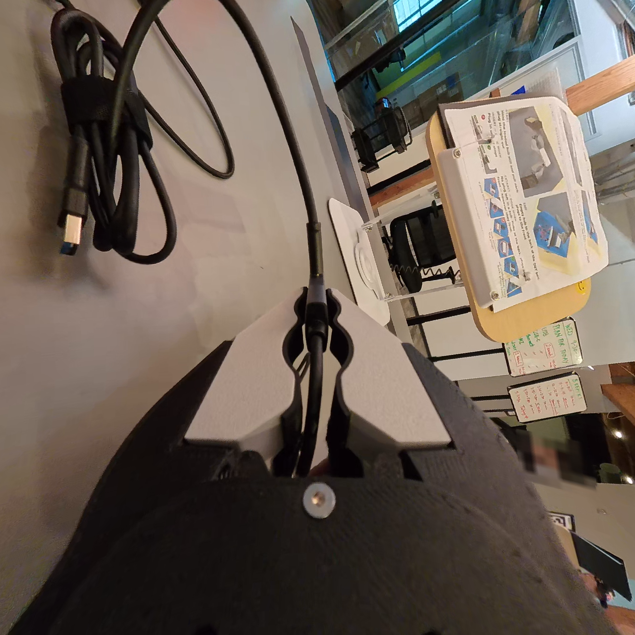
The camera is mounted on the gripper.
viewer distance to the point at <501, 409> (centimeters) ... 182
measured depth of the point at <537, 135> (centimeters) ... 40
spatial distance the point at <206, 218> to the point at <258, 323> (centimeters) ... 13
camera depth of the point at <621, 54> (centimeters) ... 260
